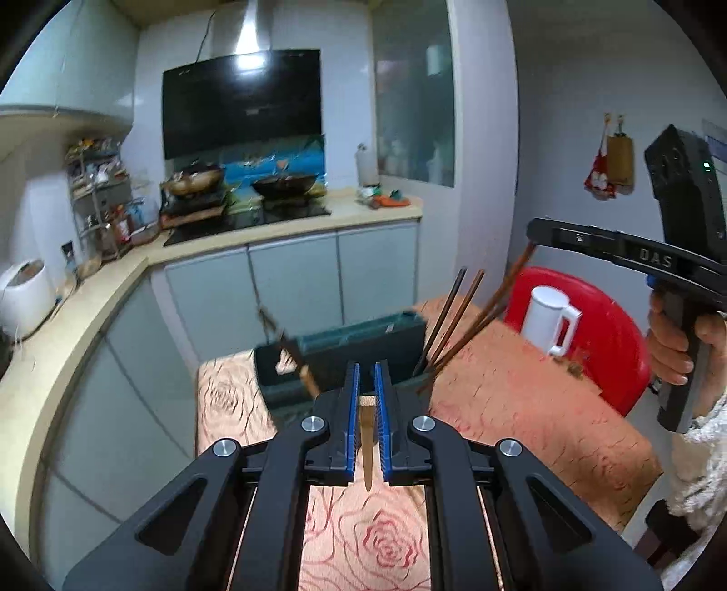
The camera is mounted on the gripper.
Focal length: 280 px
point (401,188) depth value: 1.315 m
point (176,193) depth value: 0.952 m
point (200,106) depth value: 0.953 m
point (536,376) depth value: 0.444 m
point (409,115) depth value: 1.078 m
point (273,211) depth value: 1.234 m
